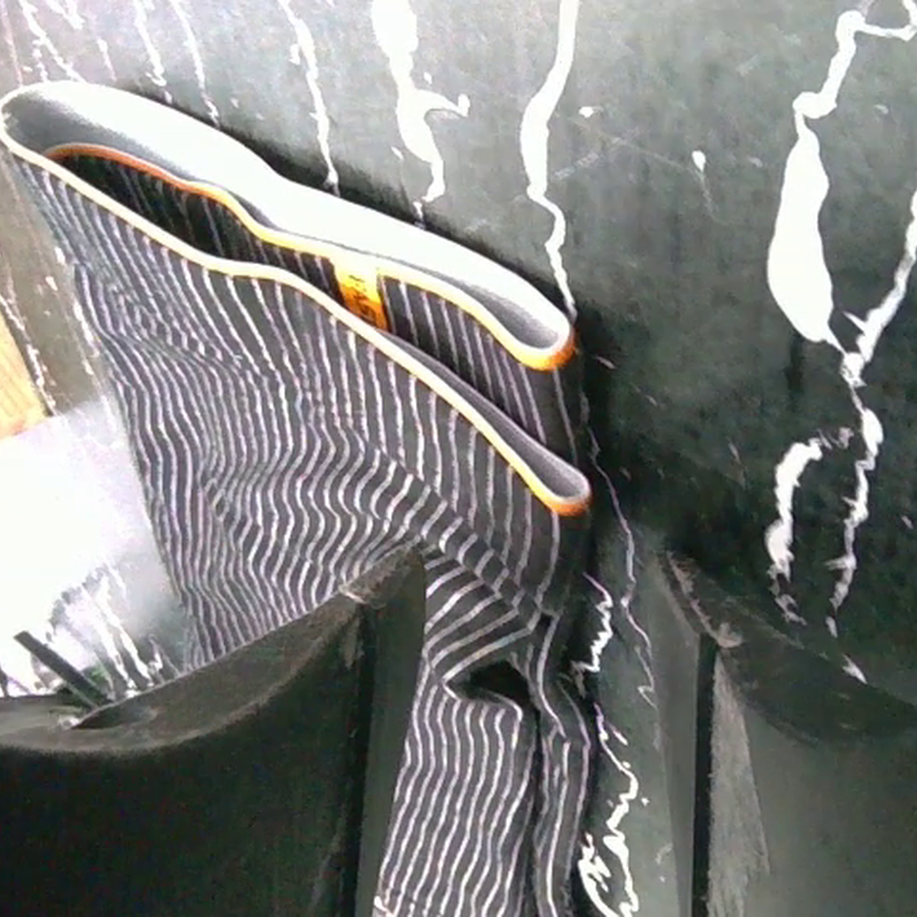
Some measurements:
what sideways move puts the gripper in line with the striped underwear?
3.8 centimetres left

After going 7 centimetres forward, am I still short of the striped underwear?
No

